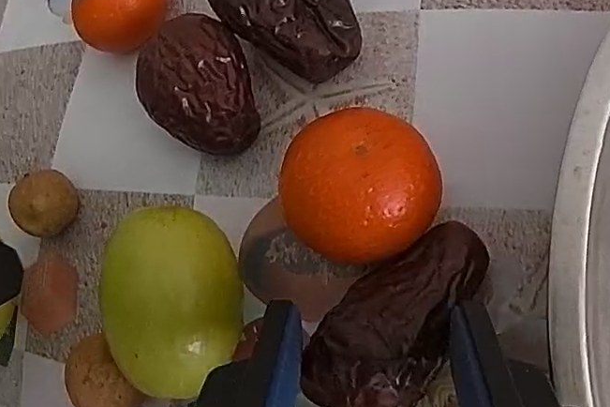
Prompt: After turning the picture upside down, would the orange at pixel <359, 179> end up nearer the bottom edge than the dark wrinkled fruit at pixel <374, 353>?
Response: Yes.

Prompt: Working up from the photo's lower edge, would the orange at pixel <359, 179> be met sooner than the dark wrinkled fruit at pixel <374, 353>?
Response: No.

